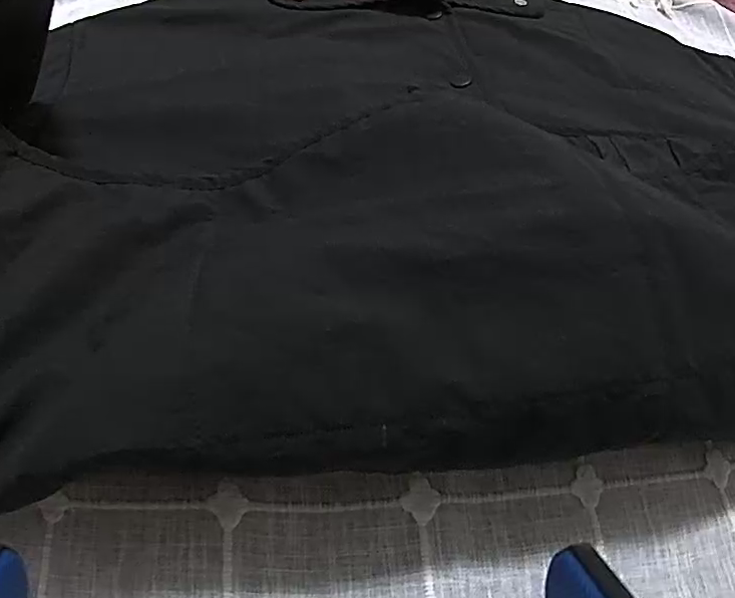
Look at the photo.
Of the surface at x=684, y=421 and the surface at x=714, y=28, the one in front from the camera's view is the surface at x=684, y=421.
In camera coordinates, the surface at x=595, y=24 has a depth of 47 cm.
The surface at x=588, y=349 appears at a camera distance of 18 cm.
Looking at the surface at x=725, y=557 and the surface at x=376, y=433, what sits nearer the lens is the surface at x=376, y=433.
